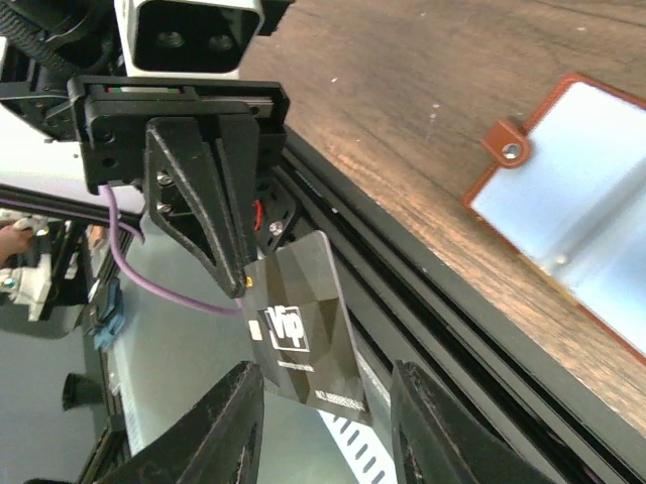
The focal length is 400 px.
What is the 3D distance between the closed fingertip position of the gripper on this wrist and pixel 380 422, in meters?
0.233

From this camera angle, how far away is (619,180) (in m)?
0.208

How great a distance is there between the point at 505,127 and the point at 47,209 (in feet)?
2.264

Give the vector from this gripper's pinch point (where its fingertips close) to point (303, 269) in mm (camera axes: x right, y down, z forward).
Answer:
(-7, -26, 28)

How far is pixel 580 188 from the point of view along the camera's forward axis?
220mm

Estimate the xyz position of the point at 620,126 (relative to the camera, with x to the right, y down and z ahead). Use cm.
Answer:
(16.2, -6.3, 21.1)

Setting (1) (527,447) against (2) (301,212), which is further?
(2) (301,212)

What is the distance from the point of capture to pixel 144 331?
65.4 centimetres

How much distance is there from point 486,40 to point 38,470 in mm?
3214

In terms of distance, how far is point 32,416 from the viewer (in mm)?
2542

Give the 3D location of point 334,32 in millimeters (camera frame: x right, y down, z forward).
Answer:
(15, -228, 425)

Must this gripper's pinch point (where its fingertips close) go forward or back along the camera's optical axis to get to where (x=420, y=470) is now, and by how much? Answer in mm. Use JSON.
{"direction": "back", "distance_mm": 19}

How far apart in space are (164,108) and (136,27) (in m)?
0.041

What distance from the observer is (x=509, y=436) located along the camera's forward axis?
23.3 cm

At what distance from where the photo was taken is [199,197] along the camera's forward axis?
0.542ft

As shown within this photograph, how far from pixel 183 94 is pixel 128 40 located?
1.46 inches

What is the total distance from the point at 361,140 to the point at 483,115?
0.382 ft

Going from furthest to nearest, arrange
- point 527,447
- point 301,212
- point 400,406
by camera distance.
point 301,212 > point 527,447 > point 400,406

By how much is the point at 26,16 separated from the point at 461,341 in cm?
31.2

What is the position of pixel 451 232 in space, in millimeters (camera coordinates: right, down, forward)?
(95, -7, 286)

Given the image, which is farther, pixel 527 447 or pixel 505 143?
pixel 505 143

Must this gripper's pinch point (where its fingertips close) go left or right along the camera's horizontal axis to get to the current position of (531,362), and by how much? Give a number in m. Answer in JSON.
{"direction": "right", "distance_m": 0.125}

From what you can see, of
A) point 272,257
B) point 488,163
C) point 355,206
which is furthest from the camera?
point 355,206

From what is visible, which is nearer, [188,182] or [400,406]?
[400,406]

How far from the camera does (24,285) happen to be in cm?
115.7

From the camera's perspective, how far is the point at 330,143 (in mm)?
398

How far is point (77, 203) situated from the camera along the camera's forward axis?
681 mm
